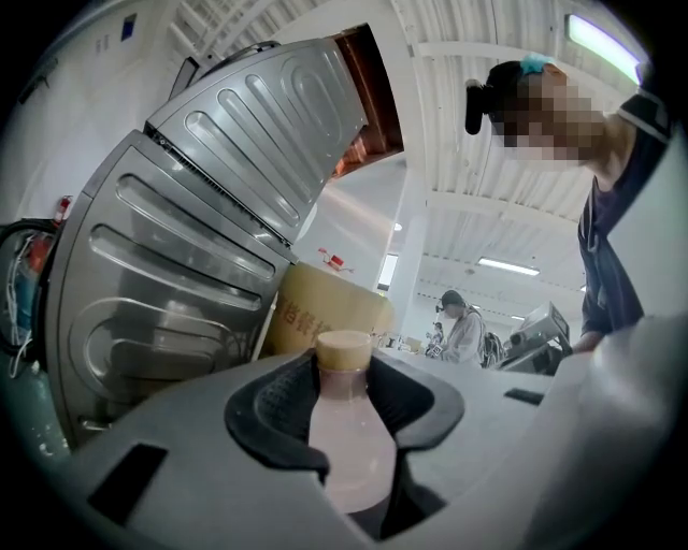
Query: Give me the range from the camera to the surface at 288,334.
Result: 63.5cm.
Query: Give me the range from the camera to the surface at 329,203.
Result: 171.4cm.
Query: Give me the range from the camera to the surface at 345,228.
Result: 149.9cm.
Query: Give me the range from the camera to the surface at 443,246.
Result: 301.8cm.
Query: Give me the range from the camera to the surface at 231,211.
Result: 30.3cm.
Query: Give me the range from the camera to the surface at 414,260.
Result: 204.1cm.
